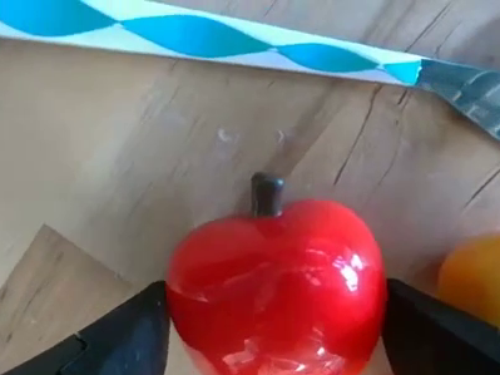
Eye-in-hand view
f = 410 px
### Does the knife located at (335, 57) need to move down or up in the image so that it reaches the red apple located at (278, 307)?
down

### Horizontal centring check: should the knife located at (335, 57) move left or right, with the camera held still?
left

